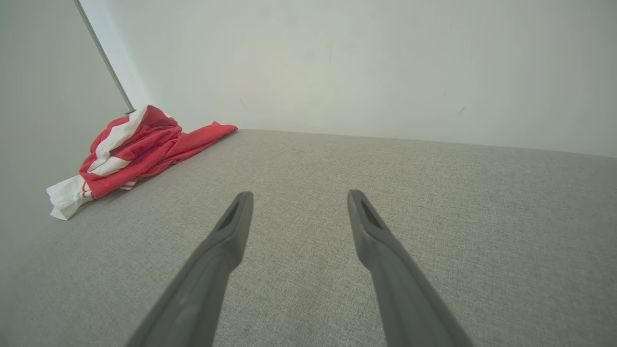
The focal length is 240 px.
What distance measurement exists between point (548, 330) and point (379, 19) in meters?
0.526

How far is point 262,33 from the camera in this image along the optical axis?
59.4 centimetres

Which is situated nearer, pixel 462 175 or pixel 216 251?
pixel 216 251

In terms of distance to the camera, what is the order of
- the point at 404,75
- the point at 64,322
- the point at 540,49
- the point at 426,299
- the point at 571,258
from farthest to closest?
the point at 404,75 > the point at 540,49 > the point at 64,322 > the point at 571,258 > the point at 426,299

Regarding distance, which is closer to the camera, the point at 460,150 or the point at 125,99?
the point at 460,150

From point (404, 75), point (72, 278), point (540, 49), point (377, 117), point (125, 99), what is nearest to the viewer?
point (72, 278)

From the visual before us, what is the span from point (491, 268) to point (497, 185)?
0.109m

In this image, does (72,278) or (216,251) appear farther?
(72,278)

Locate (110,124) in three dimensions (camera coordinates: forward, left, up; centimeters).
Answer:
(44.2, 38.6, 13.0)

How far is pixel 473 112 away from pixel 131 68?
3.971ft

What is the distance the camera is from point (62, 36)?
28.74 inches

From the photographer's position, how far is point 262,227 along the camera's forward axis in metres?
0.247

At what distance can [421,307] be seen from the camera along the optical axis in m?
0.062

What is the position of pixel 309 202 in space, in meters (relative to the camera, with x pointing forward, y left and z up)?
(0.265, 0.001, -0.011)

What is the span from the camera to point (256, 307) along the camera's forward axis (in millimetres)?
181

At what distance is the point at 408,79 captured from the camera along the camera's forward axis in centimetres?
48.1

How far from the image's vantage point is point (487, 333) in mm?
135

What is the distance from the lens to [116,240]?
29.3 cm

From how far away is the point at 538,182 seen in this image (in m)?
0.227

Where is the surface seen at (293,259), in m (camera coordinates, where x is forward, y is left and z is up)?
(0.207, 0.015, -0.059)

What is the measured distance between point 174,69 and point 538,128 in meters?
1.034

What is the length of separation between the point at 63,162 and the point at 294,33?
0.894m

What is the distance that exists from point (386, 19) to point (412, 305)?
54.0 cm
